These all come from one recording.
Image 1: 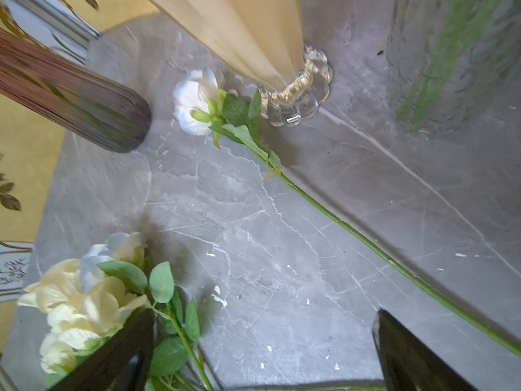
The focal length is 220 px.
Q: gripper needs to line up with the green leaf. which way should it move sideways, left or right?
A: left
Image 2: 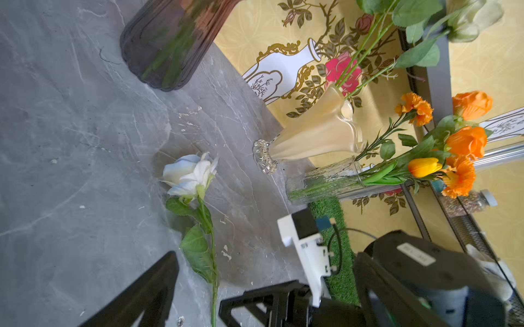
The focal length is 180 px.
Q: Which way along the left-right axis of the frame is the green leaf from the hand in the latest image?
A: right
